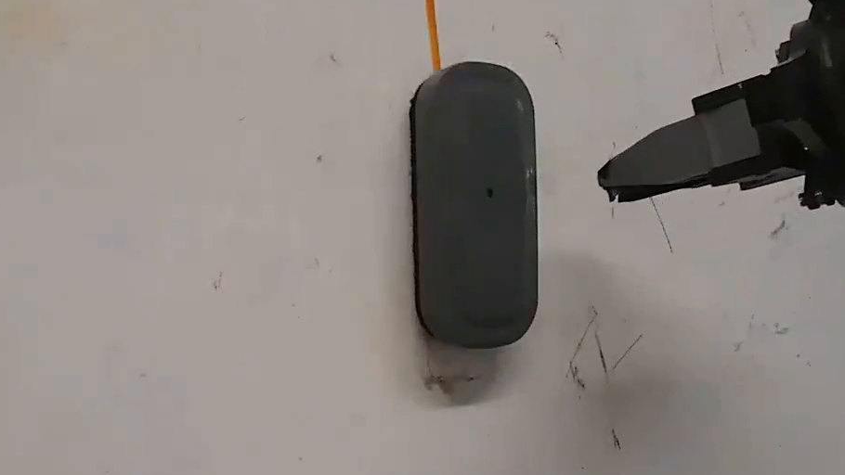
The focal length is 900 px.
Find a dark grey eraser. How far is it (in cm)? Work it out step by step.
Pixel: (471, 110)
Endpoints: (470, 62), (477, 347)
Span in the image = √((477 - 470)² + (347 - 62)²) = 285 px
Real span ≈ 12.4 cm
Depth = focal length × real span / span in the image = 900 × 12.4 / 285 = 39.2 cm
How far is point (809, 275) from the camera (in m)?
0.564
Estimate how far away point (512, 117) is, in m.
0.397
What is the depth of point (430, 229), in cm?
39.0
